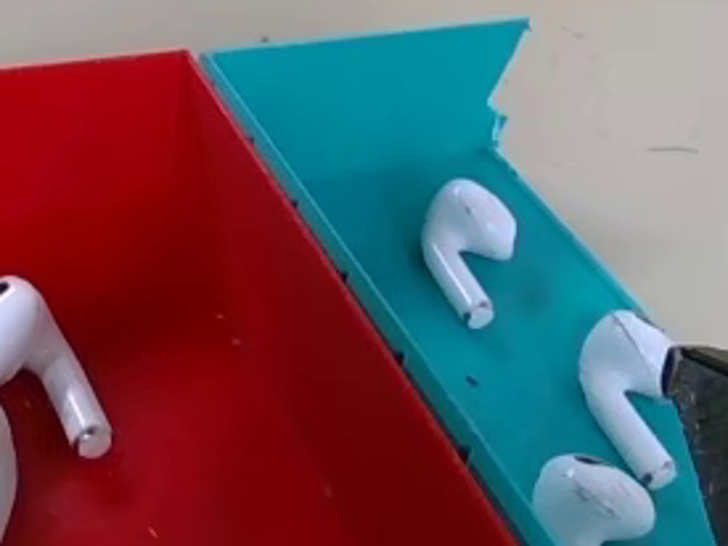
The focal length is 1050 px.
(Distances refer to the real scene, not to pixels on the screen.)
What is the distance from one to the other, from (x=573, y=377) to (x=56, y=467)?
0.337ft

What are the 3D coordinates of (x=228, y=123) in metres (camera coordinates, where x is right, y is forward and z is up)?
(-0.023, 0.176, 0.025)

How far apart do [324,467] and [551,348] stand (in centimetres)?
6.1

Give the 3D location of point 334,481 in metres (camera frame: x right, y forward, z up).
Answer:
(-0.005, 0.177, -0.035)

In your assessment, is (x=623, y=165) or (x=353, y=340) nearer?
(x=353, y=340)

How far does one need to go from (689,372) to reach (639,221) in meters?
0.151

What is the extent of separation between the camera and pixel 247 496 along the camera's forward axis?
0.177 metres

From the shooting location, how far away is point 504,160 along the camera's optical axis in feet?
0.801

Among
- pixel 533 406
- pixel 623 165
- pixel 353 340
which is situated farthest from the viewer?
pixel 623 165

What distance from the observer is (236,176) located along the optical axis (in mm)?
178

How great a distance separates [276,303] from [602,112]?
0.442ft

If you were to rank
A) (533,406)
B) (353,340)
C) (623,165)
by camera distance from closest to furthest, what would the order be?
(353,340) → (533,406) → (623,165)

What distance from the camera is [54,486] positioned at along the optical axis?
0.169 m

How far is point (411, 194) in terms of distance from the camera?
0.235 meters

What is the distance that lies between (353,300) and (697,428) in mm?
62

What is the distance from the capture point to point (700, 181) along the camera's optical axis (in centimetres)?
26.8

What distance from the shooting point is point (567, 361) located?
21.5 centimetres

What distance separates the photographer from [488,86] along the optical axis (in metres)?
0.232

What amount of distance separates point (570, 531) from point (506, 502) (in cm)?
4.5

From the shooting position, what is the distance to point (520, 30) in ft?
0.736

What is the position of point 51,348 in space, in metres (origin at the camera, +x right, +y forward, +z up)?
(-0.054, 0.177, -0.013)
